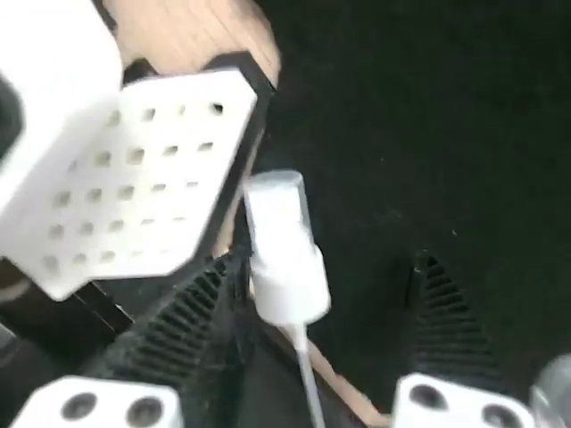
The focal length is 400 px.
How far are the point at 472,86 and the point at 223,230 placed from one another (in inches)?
3.32

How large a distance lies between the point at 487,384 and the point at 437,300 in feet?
0.079

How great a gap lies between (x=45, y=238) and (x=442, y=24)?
5.21 inches

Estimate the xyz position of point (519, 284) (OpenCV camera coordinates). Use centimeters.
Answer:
(8.0, 2.5, 13.6)

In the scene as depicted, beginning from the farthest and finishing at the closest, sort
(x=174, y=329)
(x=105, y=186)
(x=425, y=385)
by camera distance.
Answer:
1. (x=105, y=186)
2. (x=174, y=329)
3. (x=425, y=385)

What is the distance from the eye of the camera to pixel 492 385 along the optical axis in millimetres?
79

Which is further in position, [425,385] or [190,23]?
[190,23]

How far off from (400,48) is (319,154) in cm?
3.5

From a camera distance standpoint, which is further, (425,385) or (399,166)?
(399,166)

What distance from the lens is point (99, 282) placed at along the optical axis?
0.473 feet

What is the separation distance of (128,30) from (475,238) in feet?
0.391

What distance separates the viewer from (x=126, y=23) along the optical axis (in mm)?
107

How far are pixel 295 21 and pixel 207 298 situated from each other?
7.6 centimetres

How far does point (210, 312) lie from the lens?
4.09 inches

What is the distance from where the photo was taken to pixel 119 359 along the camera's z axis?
8.6 centimetres

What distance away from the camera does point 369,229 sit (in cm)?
13.0

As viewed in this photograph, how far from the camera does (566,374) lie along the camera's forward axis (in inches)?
5.96

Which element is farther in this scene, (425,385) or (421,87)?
(421,87)

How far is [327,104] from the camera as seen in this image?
114mm

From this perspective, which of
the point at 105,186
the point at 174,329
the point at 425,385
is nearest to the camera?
the point at 425,385

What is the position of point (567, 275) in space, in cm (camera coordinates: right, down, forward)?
(9.4, 2.1, 13.3)

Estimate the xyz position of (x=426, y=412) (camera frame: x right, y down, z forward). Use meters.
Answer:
(0.026, 0.035, 0.071)

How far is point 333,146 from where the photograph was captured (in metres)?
0.119
